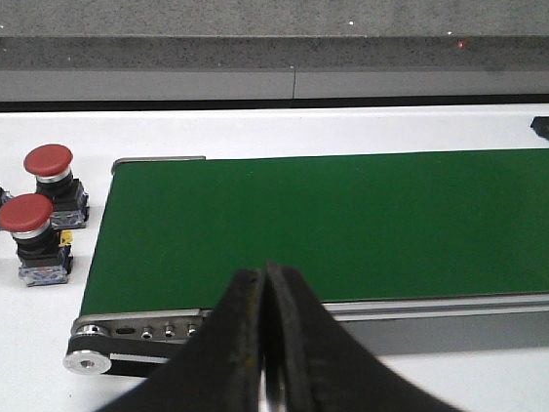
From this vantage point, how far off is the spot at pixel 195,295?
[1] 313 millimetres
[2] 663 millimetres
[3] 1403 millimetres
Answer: 1
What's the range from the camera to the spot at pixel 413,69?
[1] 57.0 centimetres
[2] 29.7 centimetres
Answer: 1
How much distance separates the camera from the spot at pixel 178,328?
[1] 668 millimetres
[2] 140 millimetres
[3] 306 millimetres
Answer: 3
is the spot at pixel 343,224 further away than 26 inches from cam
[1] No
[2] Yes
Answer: 1
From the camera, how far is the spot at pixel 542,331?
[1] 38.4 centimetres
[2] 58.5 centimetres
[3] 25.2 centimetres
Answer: 1
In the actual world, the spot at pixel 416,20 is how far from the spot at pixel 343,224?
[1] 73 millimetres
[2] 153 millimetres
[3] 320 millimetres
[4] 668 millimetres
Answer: 3
